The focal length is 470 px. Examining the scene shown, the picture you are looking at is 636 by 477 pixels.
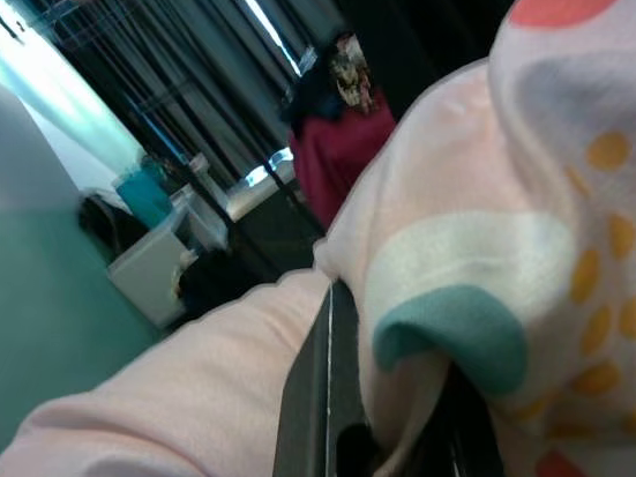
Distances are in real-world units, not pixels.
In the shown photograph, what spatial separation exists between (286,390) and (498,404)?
0.108 feet

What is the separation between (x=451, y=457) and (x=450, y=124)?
51 mm

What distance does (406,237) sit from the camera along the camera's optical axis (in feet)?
0.209

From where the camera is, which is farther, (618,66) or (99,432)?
(99,432)

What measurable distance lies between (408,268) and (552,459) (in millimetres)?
42

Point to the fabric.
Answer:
[463, 303]

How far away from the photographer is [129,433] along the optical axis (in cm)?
10.0

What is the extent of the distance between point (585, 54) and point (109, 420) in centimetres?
11.1

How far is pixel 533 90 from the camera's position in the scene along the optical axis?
69 millimetres

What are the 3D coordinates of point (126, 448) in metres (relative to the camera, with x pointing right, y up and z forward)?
(-0.038, -0.042, 0.096)

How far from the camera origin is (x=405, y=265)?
2.45 inches

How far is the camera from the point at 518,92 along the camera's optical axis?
0.230 ft

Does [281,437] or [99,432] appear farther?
[99,432]

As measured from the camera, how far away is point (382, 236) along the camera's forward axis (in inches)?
2.64

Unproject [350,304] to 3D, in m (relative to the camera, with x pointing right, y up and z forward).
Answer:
(0.005, -0.011, 0.078)

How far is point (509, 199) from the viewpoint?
2.46 inches

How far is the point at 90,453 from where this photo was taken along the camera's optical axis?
9.6cm
